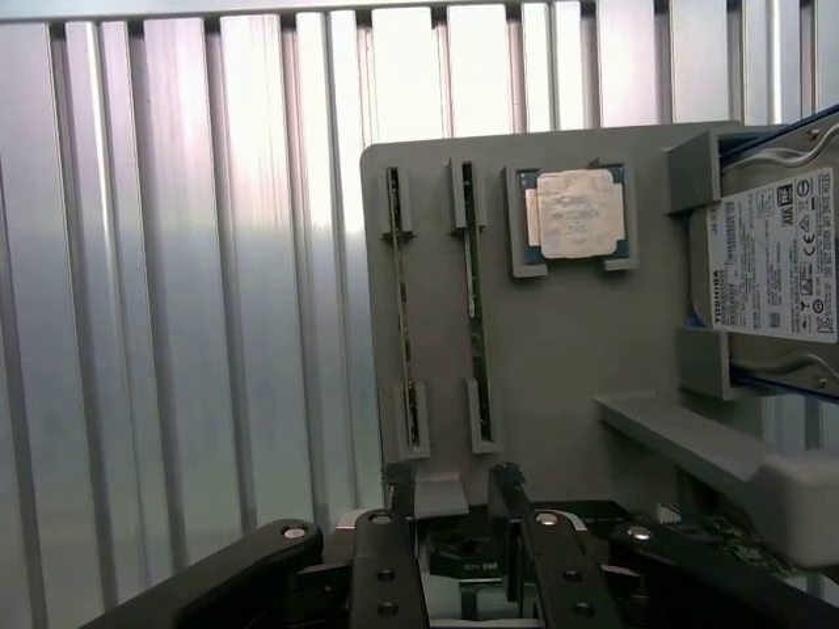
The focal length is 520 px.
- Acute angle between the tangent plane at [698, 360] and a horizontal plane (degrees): 88 degrees
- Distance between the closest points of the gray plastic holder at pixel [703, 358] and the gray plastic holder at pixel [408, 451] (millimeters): 134 mm
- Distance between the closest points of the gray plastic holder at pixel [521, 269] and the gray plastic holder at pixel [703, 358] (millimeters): 40 mm
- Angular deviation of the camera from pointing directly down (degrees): 2 degrees
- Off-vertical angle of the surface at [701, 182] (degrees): 3 degrees
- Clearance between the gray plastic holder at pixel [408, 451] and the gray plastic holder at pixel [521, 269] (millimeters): 71 mm
